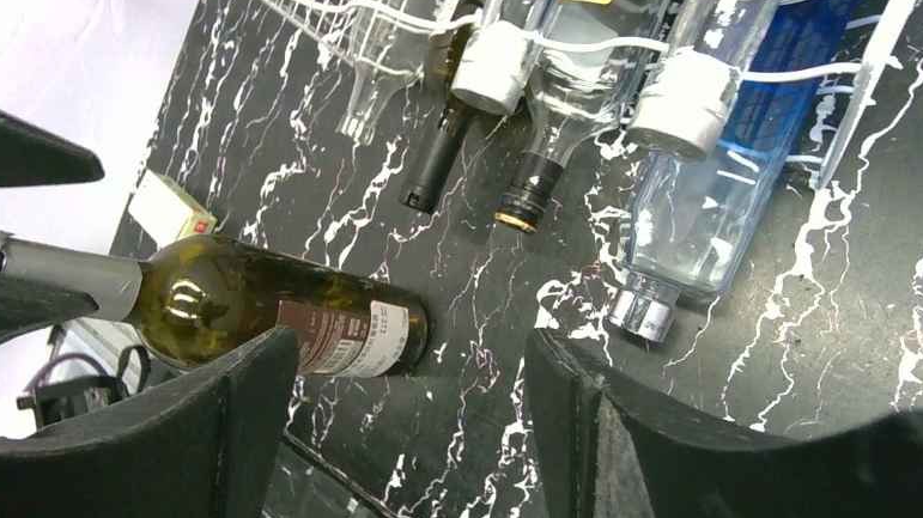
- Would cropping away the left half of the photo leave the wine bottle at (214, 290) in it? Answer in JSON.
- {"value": "no"}
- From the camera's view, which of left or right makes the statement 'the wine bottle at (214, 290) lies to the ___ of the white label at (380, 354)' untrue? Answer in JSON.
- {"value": "right"}
